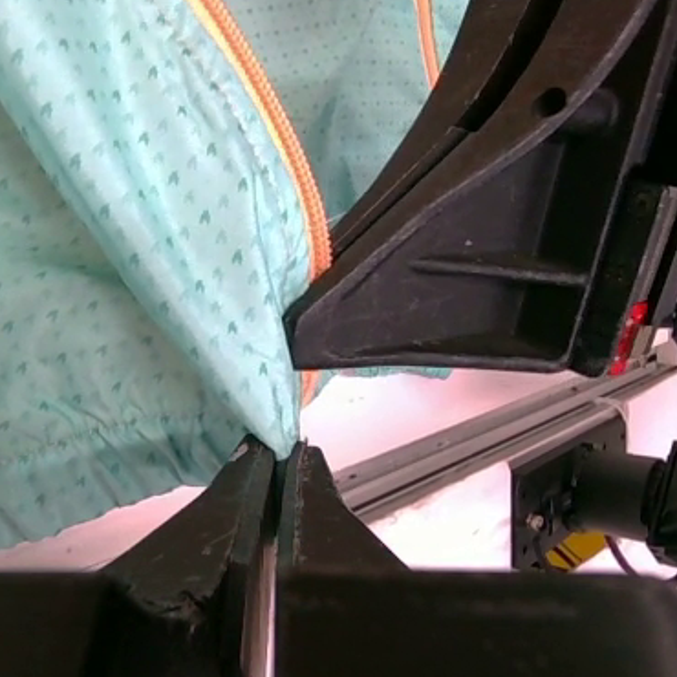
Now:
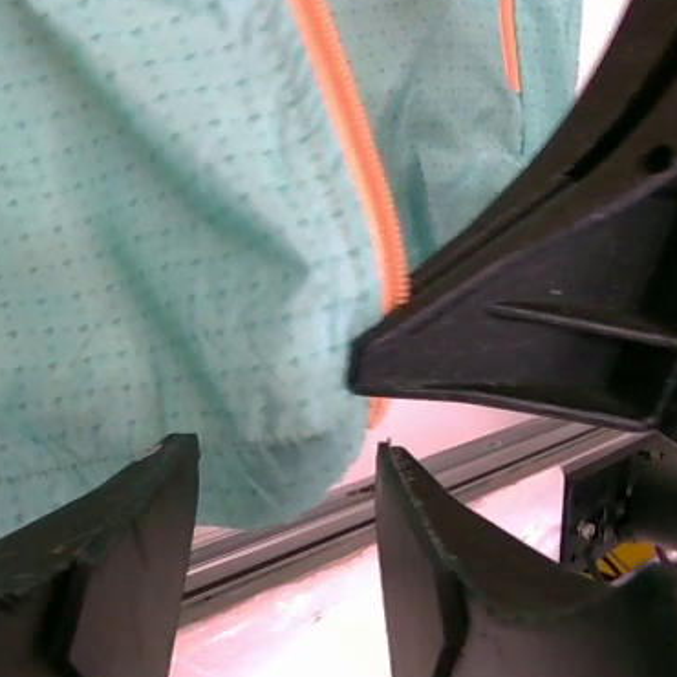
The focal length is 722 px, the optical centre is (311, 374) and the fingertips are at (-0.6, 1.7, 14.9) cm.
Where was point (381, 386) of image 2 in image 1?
[318, 358]
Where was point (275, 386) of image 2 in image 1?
[218, 371]
